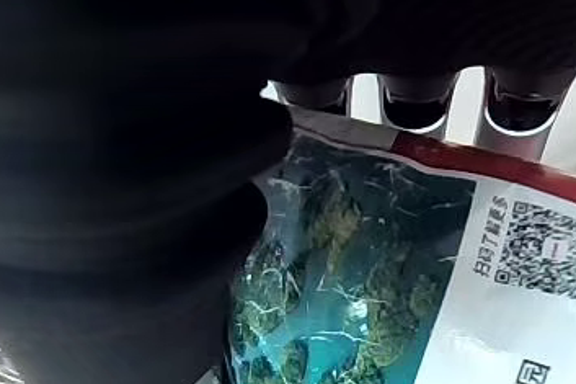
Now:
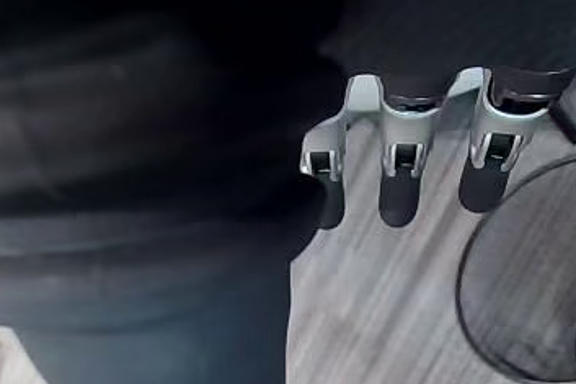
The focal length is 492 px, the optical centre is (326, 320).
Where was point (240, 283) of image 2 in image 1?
on the gripper
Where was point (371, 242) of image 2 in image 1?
out of view
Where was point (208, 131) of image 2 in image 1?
on the gripper
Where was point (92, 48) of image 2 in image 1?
on the gripper
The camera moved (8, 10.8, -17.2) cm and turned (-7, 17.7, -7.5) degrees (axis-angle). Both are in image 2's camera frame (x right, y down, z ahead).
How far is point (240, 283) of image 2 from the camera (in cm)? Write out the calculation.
In image 1: it moves with the camera, so can't triangulate
Depth by eye: about 5.1 cm
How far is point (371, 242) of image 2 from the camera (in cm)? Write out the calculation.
In image 1: out of view, so can't triangulate
Depth by eye: about 101.6 cm
